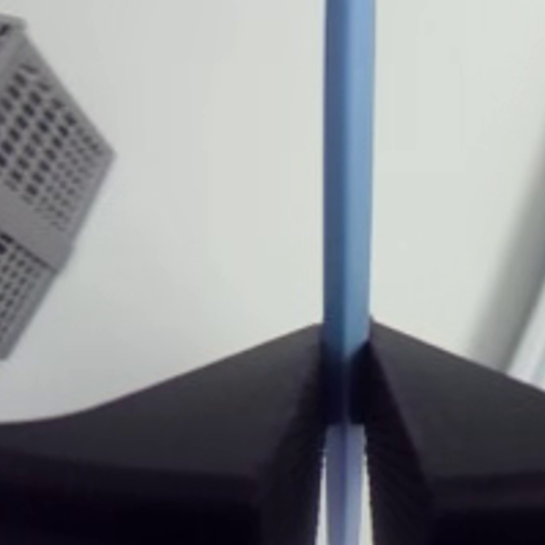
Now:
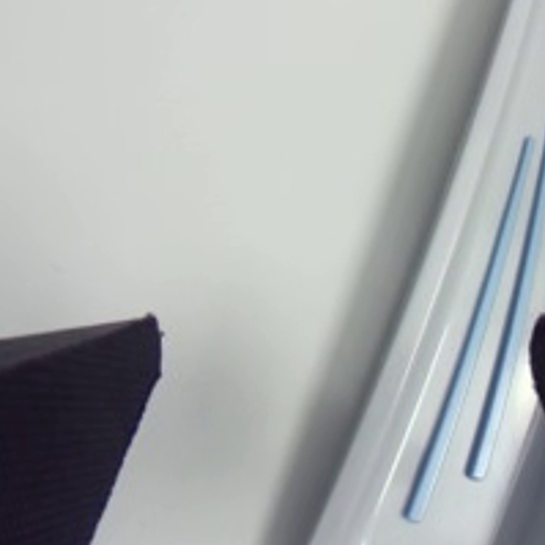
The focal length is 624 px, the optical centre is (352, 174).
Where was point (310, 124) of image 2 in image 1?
[457, 150]
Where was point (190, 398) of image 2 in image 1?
hidden
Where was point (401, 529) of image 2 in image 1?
hidden
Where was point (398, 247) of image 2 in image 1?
[531, 254]
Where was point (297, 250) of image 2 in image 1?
[445, 254]
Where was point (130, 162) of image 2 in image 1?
[299, 178]
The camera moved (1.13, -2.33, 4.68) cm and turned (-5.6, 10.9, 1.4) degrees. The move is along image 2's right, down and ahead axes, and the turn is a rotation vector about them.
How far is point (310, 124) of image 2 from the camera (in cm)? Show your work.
Match in image 1: (457, 150)
Lens distortion: small
Without the rotation = (457, 150) rotated by (5.6, -10.9, -1.4) degrees = (336, 88)
Shift in y = 88 - 124 = -36 px
Pixels from centre = 88 - 174 = -86 px
Depth = (focal length * move down - pixels from centre * move ahead) / shift = (624 * (-2.33) - (-86) * 4.68) / (-36) = (-1453.92 - (-402.48)) / (-36) = -1051.44 / (-36) = 29.2 cm
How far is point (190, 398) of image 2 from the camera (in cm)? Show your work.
Match in image 1: hidden, so can't triangulate
Estimated depth ≈ 23.7 cm
